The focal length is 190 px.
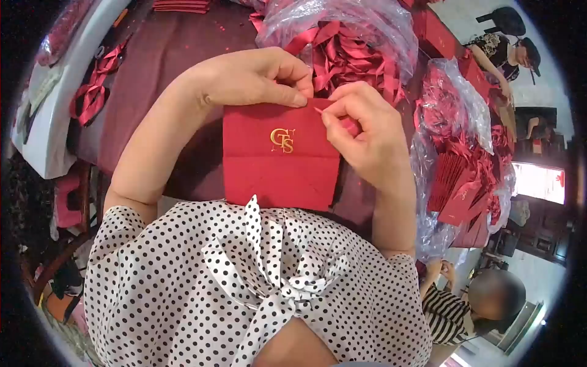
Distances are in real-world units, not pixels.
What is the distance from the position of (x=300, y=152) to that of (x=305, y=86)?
77 mm

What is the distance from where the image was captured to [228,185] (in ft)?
0.70

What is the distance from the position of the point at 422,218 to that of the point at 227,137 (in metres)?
0.41

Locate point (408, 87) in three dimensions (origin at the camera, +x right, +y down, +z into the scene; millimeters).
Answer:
(275, -228, 343)

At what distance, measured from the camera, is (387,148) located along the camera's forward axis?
0.15 metres

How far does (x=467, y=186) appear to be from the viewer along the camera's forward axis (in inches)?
12.15

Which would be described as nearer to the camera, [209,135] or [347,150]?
[347,150]

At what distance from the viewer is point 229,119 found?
0.621 ft

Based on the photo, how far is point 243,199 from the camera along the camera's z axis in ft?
0.72

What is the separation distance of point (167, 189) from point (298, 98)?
0.775 feet

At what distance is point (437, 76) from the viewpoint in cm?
30.1

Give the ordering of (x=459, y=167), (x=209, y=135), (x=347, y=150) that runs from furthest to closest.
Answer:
(x=459, y=167)
(x=209, y=135)
(x=347, y=150)

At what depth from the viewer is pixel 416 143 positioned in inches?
13.56

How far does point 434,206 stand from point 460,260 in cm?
318.1

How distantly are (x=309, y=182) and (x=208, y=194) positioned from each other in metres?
0.15

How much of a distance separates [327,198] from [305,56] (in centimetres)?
20.4

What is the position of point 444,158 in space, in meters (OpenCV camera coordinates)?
(0.373, -0.060, 0.348)

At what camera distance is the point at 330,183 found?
0.24 meters

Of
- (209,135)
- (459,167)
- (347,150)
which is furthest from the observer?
(459,167)

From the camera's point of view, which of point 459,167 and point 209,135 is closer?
point 209,135

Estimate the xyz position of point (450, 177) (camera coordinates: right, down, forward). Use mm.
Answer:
(371, -14, 326)

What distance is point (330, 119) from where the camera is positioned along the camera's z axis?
0.579ft
